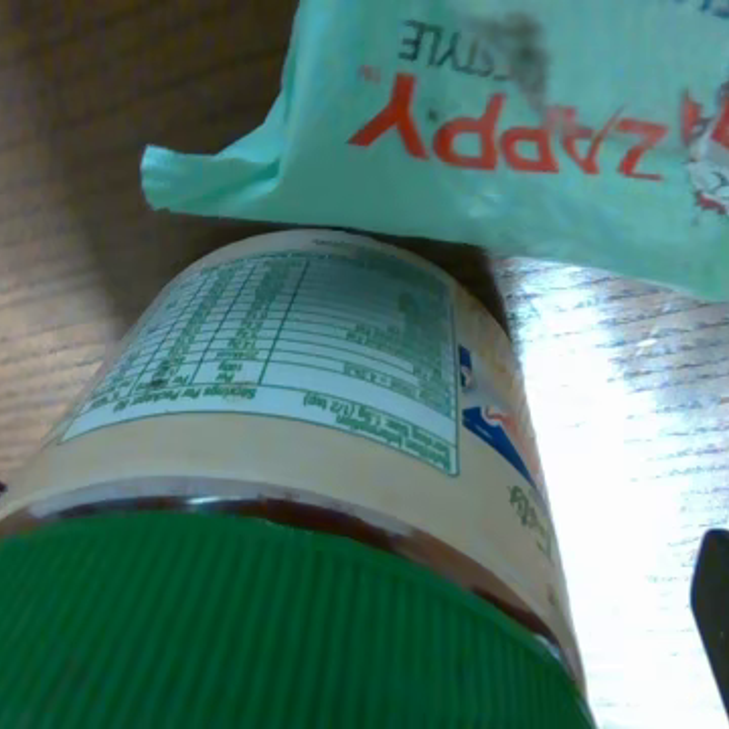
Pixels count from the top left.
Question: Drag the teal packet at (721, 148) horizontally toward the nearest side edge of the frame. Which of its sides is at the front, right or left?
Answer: right

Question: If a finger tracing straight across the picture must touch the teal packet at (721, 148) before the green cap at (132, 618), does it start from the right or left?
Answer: right

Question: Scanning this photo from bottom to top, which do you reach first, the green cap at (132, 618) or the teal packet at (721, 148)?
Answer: the green cap

